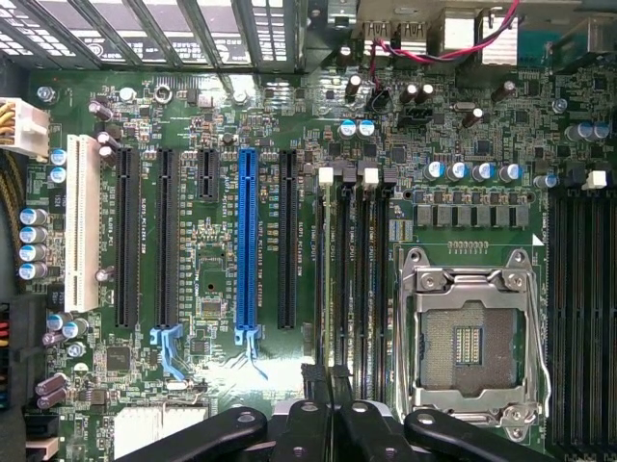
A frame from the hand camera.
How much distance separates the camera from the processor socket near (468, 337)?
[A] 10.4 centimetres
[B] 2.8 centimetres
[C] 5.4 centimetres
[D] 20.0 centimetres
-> [D]
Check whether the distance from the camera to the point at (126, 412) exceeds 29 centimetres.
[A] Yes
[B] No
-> [B]
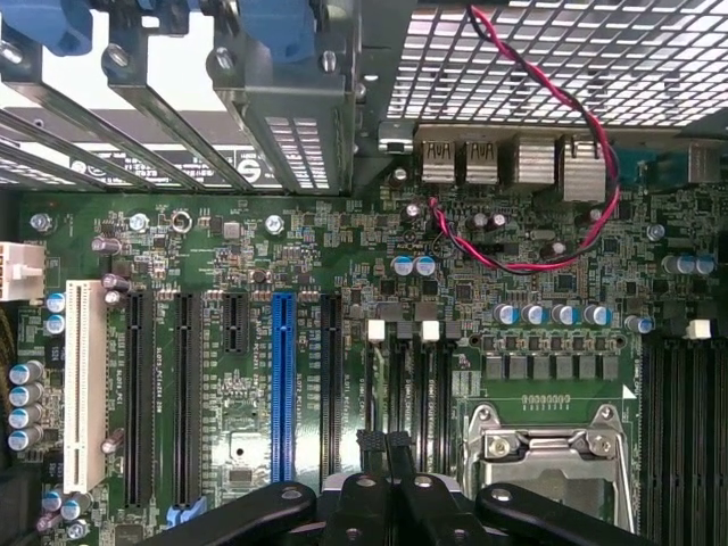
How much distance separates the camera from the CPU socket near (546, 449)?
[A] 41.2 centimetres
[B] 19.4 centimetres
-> [B]
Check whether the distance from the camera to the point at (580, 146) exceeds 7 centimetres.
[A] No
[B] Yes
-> [B]
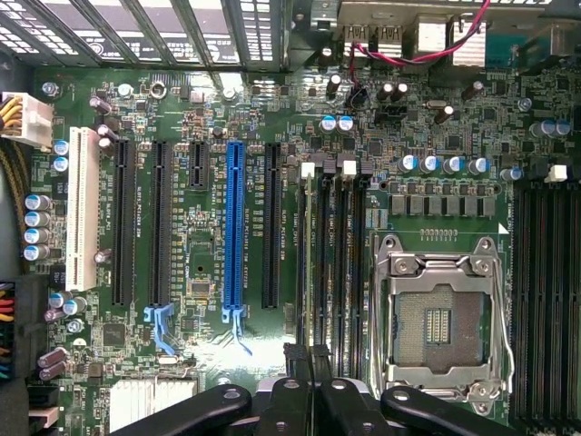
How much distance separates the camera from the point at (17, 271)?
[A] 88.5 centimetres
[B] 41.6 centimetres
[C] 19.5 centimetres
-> [C]
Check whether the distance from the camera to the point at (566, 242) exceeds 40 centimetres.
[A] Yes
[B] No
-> [B]
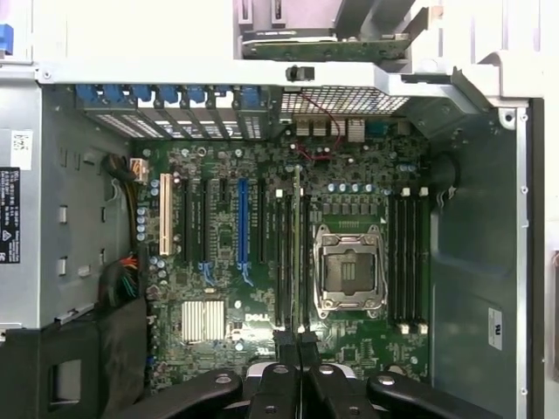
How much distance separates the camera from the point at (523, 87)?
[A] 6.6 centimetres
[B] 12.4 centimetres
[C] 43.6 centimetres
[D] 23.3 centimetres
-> [D]
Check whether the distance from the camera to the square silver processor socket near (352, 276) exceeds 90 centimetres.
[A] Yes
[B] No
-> [B]
